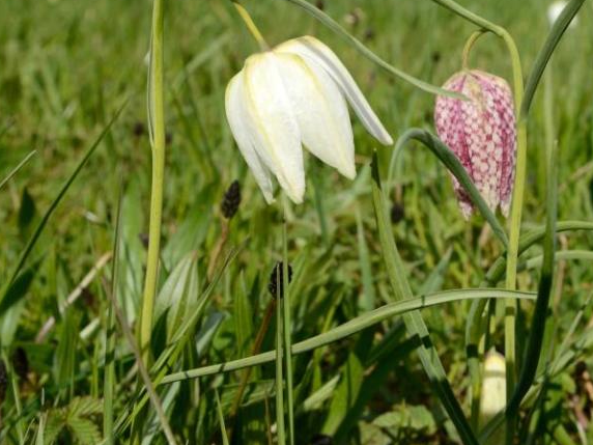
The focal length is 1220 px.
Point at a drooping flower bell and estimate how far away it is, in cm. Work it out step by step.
Location: (295, 113)
Edges: (289, 196), (304, 36)
Span in pixels = √((304 - 289)² + (196 - 36)²) = 161 px
Physical span ≈ 3.7 cm
Distance from the camera = focal length × physical span / span in pixels = 1220 × 3.7 / 161 = 28.0 cm
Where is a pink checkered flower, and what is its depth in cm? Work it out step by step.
Location: (480, 136)
Edges: (470, 70), (492, 209)
Span in pixels = √((492 - 470)² + (209 - 70)²) = 141 px
Physical span ≈ 3.6 cm
Distance from the camera = focal length × physical span / span in pixels = 1220 × 3.6 / 141 = 31.1 cm
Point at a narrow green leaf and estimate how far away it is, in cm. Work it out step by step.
Location: (358, 326)
Edges: (163, 380), (532, 293)
Span in pixels = √((532 - 163)² + (380 - 293)²) = 379 px
Physical span ≈ 8.8 cm
Distance from the camera = focal length × physical span / span in pixels = 1220 × 8.8 / 379 = 28.3 cm
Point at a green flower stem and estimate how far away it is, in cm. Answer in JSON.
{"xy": [160, 136], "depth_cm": 28.5}
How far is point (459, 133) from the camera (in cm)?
31.5
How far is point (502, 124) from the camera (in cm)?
31.4
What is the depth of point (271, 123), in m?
0.28
